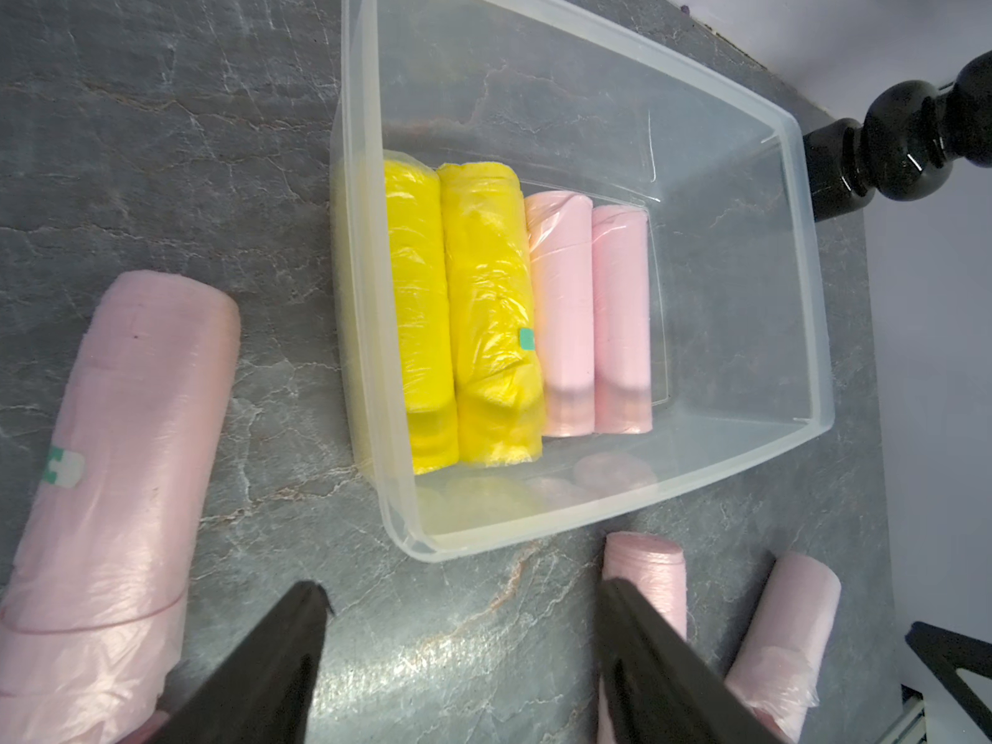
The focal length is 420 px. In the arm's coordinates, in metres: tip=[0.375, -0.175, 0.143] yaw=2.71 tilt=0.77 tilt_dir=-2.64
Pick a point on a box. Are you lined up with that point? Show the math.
Box: at (809, 384)
Going straight down, the gripper lands at: (321, 505)
Offset right in the picture ≈ 0.295 m
Offset up in the picture ≈ 0.060 m
Picture right, in the arm's axes = (cos(yaw), sin(yaw)) = (cos(2.71), sin(2.71)) = (-0.908, 0.418)
Picture up, in the arm's axes = (-sin(yaw), cos(yaw)) = (-0.418, -0.908)
Move = offset right * picture right + offset up * picture up = 0.295 * (-0.908, 0.418) + 0.060 * (-0.418, -0.908) = (-0.293, 0.069) m
New position = tip + move = (0.375, -0.175) + (-0.293, 0.069) = (0.082, -0.106) m
Distance to move = sqrt((-0.293)^2 + 0.069^2) = 0.301 m
Lined up (within 0.02 m)? 0.301 >= 0.02, so no
